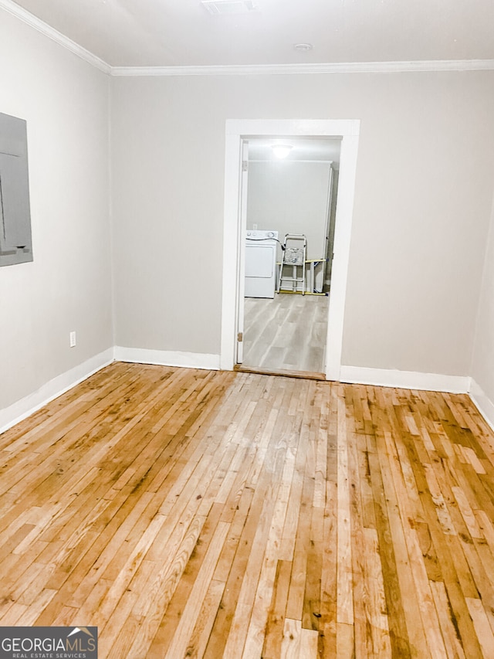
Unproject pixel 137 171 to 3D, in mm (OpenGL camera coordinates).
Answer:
(-948, 1357, -4344)

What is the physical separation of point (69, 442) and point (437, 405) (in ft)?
8.78

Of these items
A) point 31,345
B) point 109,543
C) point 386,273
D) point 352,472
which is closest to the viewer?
point 109,543

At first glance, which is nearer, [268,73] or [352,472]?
[352,472]

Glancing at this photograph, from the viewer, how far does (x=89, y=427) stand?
10.9ft

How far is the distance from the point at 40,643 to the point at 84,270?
2.90 m

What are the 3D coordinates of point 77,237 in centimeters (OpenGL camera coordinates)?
(-132, 72, -393)

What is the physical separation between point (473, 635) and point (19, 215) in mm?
3174

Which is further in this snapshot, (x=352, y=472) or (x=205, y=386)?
(x=205, y=386)

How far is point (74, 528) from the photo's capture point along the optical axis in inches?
89.4

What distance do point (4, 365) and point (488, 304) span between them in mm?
3432

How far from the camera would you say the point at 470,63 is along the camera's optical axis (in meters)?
3.65

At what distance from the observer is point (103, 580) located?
77.2 inches

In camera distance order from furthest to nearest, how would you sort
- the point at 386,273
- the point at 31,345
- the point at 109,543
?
the point at 386,273
the point at 31,345
the point at 109,543

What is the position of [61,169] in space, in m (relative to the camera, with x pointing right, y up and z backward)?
(-1.34, 1.15, -3.63)

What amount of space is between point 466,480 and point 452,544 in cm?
65

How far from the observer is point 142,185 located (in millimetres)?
4359

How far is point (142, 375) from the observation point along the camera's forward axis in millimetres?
4367

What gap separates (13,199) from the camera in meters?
3.09

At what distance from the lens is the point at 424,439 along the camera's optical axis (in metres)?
3.31

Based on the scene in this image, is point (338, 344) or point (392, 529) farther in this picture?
point (338, 344)

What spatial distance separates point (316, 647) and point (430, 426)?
7.02ft

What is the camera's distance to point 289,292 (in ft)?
29.9
